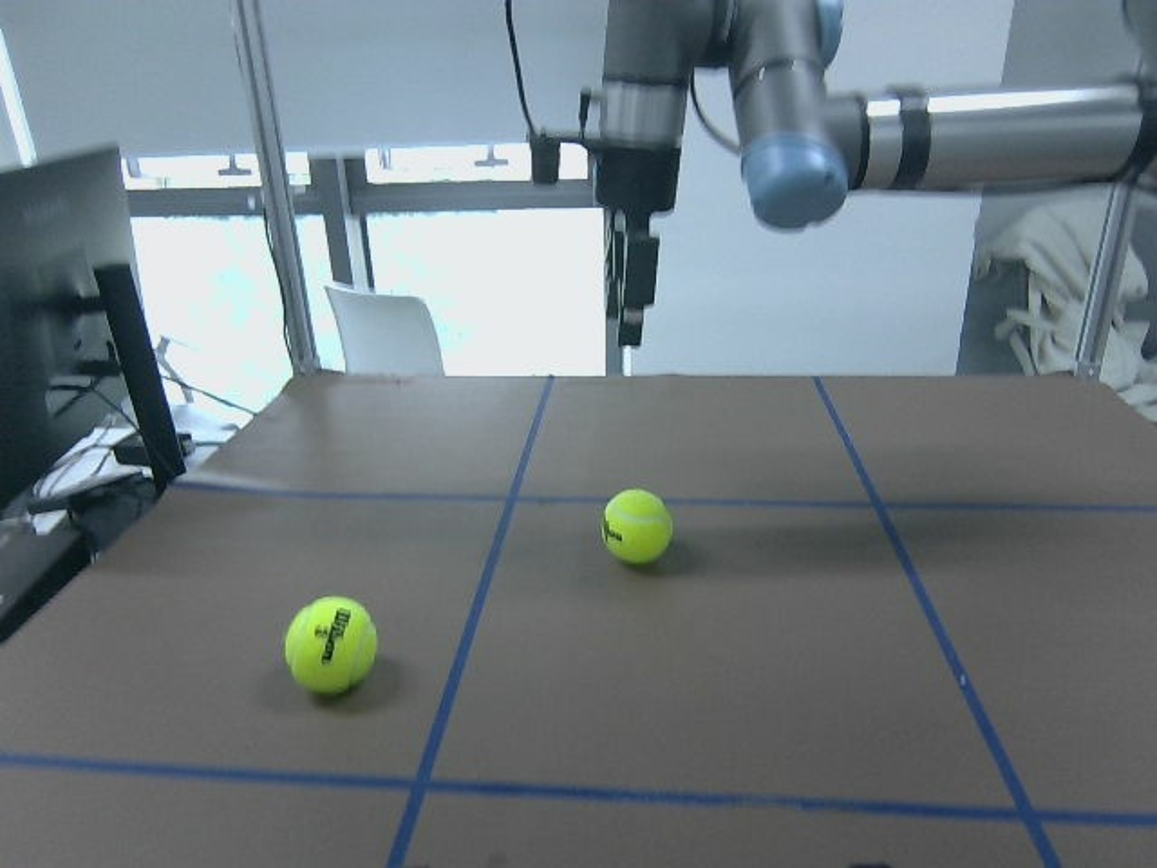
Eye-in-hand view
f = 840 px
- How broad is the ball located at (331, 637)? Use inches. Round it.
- Looks like 3 inches.
